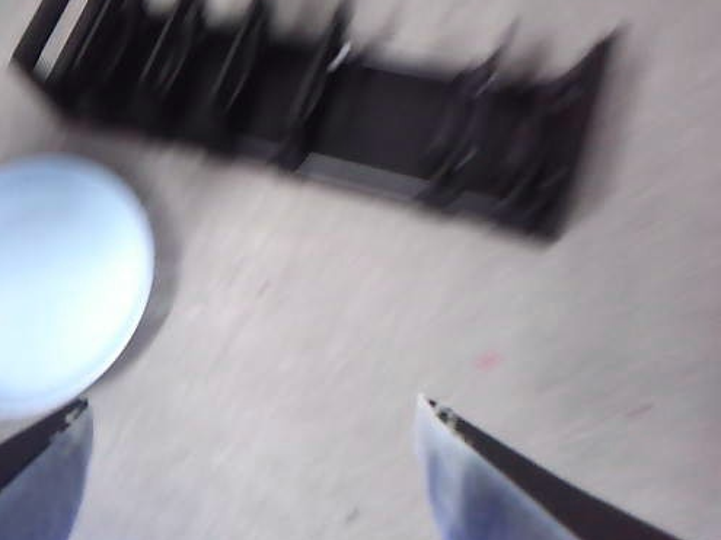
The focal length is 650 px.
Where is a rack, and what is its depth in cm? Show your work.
Pixel: (329, 102)
Endpoints: (43, 1), (587, 138)
Size in pixels = sqrt((587 - 43)^2 + (138 - 1)^2) = 561 px
Actual size: about 40.2 cm
Depth = focal length * actual size / size in pixels = 650 * 40.2 / 561 = 46.6 cm
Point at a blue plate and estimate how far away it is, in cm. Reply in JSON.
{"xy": [29, 283], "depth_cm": 51.1}
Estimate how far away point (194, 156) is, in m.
0.519
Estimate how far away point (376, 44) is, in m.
0.514
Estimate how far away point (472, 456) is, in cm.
9.1
